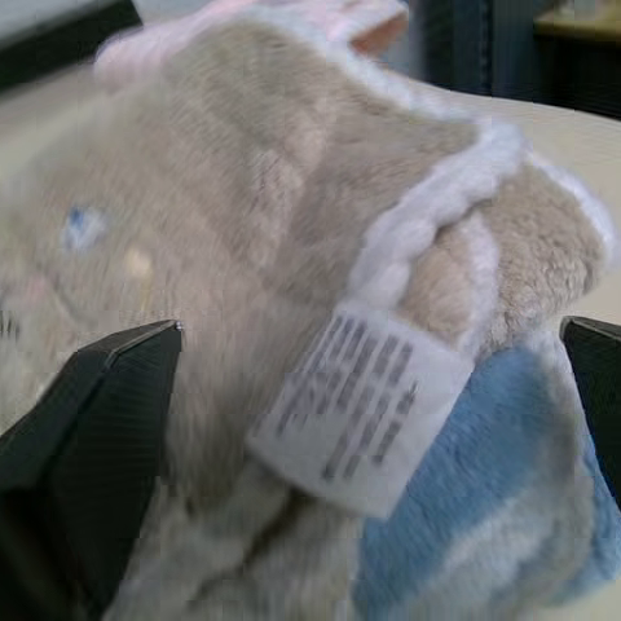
would the towel located at (278, 181) travel farther from the camera or closer to it on its way to the white care tag?
Closer.
With the gripper camera view in mind, would the white care tag be narrower than 0.05 m?
Yes.
Please state whether the white care tag is down or up from the towel located at (278, 181) in the image frame.
Down.
